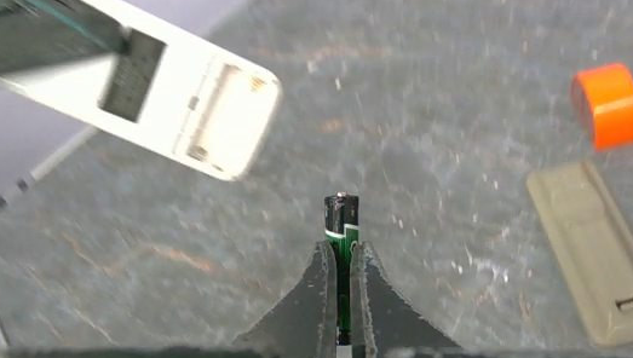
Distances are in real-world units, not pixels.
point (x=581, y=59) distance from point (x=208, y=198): 34.9 cm
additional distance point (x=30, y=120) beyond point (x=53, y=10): 45.6 cm
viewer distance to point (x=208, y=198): 48.8 cm
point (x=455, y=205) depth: 38.9 cm
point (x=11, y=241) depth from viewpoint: 55.5 cm
